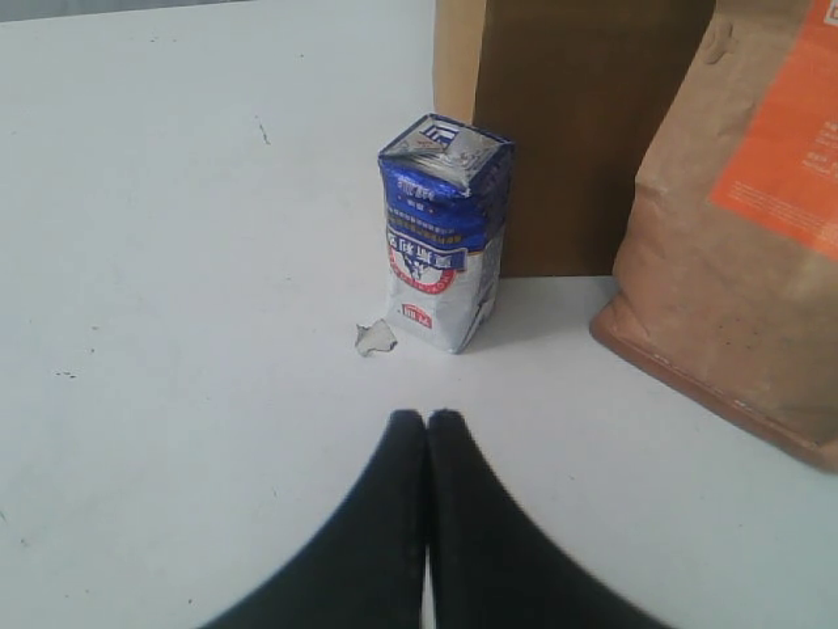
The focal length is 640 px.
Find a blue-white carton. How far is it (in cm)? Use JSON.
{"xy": [443, 229], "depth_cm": 26.2}
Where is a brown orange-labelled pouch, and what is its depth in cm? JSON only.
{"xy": [746, 210], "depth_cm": 24.7}
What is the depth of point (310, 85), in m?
0.53
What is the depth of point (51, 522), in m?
0.25
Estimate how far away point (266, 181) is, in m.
0.42
